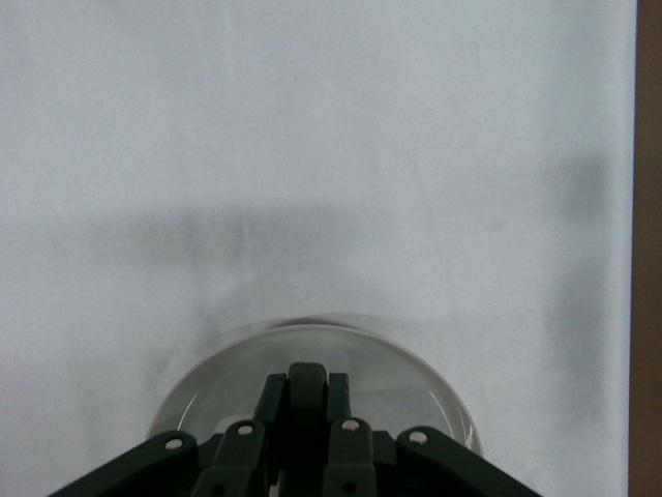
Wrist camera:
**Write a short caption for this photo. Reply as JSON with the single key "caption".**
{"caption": "A black gripper over a round, pale dish on a white surface"}

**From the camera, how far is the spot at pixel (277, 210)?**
Approx. 8.0 in

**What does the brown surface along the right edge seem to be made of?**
Possibly wood, but it's unclear

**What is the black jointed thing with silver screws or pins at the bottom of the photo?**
A robot gripper

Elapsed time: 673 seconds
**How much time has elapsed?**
673 seconds

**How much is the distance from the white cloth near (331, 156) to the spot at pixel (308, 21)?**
Approx. 2.5 in

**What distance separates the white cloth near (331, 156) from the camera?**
Approx. 7.8 in

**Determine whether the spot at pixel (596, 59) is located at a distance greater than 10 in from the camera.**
No

